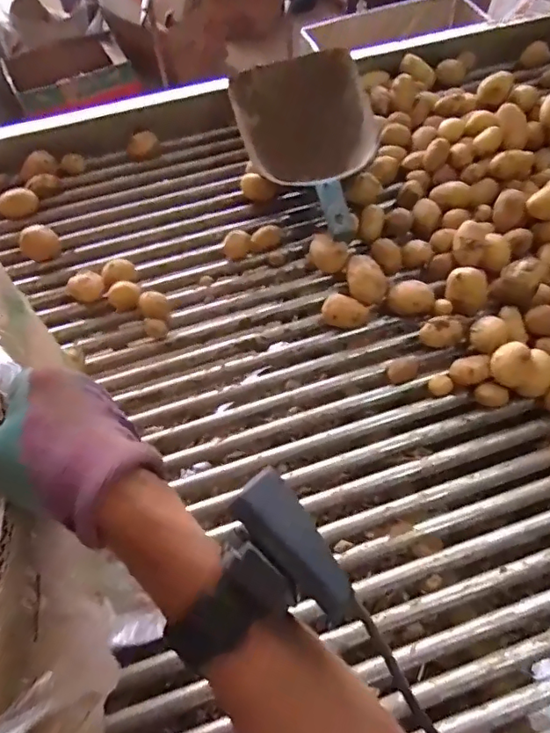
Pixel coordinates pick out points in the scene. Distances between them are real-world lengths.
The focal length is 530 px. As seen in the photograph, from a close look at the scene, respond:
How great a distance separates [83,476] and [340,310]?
1.451 ft

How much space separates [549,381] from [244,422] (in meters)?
0.337

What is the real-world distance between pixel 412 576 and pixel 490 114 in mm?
646

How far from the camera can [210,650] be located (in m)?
0.245

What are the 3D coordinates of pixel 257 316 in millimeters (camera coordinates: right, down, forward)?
(-22, -63, 676)

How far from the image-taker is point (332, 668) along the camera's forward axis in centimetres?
24.0

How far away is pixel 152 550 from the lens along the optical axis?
0.814 feet

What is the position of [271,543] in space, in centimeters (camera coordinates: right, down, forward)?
(-0.1, 8.1, 24.2)

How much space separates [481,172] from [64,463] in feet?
2.250

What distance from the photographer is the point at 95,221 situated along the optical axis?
2.511 ft

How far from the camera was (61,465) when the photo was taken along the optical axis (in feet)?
0.804

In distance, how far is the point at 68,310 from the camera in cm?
69.1

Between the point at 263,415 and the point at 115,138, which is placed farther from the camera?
the point at 115,138

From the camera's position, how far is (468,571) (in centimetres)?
50.6

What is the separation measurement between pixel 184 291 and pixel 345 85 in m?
0.386

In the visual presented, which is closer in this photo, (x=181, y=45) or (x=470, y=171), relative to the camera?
(x=470, y=171)

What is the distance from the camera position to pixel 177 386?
0.625 meters

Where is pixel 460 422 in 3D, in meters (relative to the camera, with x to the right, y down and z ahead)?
(0.205, 0.062, 0.585)

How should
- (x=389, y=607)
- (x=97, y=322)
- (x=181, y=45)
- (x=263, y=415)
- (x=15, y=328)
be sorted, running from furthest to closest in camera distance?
(x=181, y=45), (x=97, y=322), (x=263, y=415), (x=389, y=607), (x=15, y=328)

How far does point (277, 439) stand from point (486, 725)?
0.315 metres

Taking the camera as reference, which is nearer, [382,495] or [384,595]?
[384,595]

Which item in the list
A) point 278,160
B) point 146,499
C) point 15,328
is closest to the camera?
point 146,499

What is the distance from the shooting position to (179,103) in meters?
0.878
